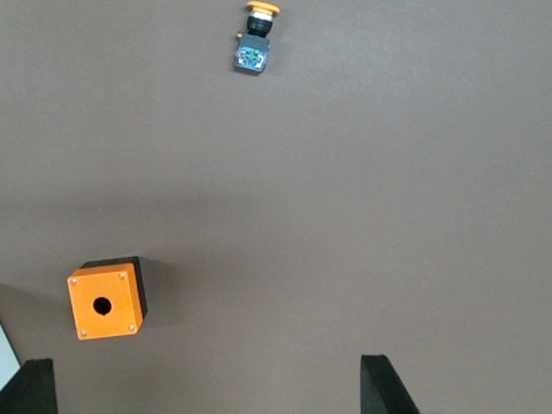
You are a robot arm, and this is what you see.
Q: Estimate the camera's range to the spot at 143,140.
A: 627 millimeters
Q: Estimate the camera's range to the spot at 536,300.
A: 680 millimeters
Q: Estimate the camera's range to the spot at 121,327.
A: 605 millimeters
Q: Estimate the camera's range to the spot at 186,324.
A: 674 millimeters
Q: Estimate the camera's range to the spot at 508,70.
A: 625 millimeters
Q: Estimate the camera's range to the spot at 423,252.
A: 664 millimeters
